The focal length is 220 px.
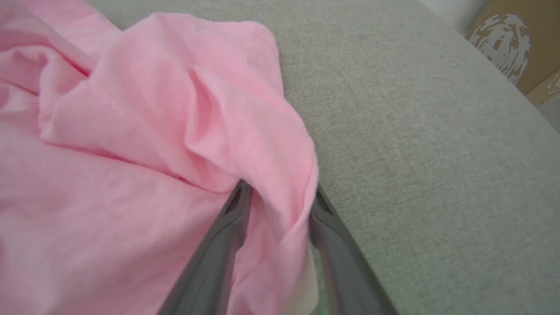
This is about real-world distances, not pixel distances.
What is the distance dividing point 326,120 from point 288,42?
109mm

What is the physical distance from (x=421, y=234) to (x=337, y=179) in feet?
0.18

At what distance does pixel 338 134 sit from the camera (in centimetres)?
14.5

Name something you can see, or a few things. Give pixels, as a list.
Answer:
- brown cardboard box [520,48]
- bunched garment [131,175]

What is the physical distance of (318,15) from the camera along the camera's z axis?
24.8 cm

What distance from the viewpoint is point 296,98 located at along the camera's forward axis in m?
0.17

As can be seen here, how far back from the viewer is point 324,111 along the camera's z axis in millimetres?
157

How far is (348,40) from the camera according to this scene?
8.04 inches

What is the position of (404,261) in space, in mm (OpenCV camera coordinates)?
(65, 53, 109)

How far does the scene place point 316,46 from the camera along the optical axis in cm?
20.4

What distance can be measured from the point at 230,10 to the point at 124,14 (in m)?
0.14

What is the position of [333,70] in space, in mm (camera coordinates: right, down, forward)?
(45, -73, 177)

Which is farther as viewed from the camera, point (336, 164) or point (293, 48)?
point (293, 48)

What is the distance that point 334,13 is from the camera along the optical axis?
249 mm

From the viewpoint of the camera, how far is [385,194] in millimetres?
122

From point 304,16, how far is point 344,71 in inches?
4.84
